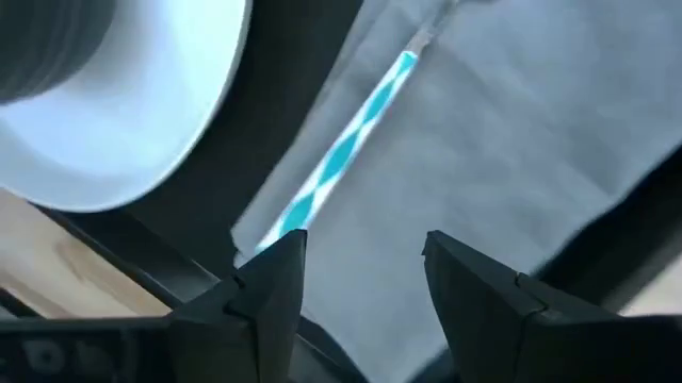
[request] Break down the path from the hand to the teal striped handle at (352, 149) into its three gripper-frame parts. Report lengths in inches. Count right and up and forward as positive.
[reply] -0.2, +0.7, +2.3
